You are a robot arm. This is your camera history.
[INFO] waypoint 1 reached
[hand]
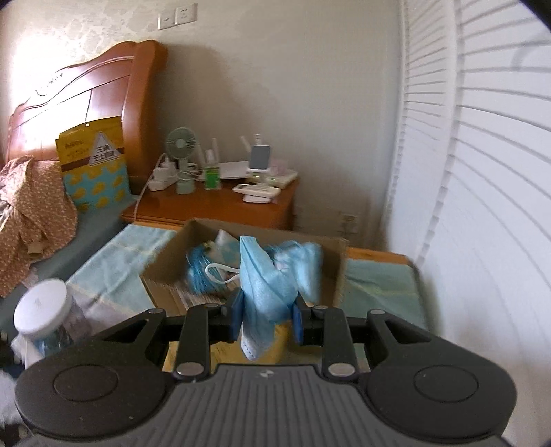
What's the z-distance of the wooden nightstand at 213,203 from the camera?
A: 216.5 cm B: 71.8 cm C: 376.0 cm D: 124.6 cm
B
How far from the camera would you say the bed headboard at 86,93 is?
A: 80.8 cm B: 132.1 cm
A
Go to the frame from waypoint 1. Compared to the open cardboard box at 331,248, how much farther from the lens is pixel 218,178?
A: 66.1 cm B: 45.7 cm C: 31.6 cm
B
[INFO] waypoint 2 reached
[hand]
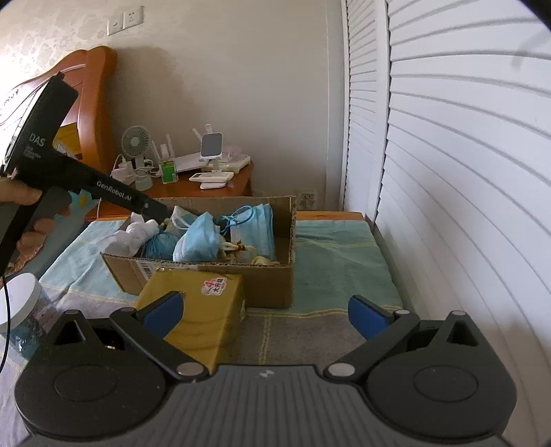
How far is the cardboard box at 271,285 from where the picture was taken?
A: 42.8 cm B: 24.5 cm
B
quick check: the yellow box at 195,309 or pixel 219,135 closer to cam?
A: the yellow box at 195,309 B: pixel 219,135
A
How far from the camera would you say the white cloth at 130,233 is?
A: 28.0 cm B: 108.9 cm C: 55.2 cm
A
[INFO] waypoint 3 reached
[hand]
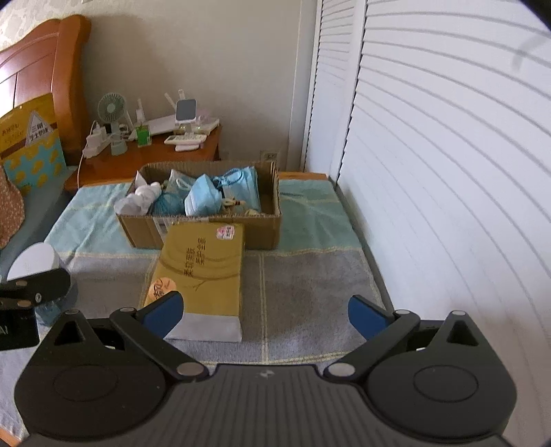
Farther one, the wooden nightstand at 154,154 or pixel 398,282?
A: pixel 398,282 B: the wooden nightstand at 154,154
B
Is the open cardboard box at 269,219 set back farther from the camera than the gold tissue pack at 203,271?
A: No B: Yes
B
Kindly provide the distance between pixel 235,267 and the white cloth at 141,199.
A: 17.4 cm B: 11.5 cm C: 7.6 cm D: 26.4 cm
A
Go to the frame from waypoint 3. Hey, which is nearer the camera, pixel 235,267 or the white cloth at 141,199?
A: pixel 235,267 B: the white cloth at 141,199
A
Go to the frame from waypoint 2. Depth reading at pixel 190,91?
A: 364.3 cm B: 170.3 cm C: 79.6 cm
C
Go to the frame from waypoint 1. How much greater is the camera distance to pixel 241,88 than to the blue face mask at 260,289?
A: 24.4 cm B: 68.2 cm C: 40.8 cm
B
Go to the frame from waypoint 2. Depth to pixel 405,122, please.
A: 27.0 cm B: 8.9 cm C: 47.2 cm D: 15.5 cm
A
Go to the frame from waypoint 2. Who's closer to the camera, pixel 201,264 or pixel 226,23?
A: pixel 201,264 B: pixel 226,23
A
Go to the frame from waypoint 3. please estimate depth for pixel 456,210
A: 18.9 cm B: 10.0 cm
A
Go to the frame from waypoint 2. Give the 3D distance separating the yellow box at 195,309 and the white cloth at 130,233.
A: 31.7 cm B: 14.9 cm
B
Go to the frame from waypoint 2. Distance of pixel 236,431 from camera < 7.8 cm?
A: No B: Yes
B
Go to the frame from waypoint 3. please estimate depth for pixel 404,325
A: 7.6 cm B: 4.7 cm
A
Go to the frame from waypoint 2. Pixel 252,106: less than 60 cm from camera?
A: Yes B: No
B
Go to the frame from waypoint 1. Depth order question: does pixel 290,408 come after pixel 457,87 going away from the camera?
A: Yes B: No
B
